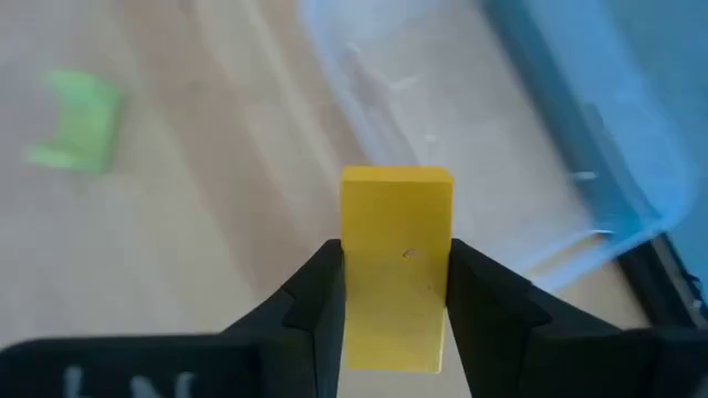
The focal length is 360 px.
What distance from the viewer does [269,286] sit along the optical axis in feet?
0.808

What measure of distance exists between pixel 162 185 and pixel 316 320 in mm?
221

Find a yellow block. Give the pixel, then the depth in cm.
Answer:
(397, 265), 9.7 cm

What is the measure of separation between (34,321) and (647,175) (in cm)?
43.9

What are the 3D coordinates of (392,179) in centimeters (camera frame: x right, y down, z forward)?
(1.0, -0.5, 9.2)

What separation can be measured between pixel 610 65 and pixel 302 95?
0.738 ft

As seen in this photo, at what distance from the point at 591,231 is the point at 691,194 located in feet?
0.271

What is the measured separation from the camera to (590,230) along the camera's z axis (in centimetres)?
25.8

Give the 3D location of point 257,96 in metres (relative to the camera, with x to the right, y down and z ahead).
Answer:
(-0.065, -0.071, 0.248)

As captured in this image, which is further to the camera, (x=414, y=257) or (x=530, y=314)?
(x=414, y=257)

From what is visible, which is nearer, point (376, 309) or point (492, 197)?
point (376, 309)

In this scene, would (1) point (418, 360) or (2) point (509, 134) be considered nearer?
(1) point (418, 360)

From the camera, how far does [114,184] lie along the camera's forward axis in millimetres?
242

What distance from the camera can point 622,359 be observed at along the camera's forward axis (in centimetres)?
4.0

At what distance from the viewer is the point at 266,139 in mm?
248

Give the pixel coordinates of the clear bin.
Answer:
[465,145]

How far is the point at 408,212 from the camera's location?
0.093 m

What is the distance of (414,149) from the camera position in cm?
25.2

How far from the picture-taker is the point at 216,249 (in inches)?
9.63
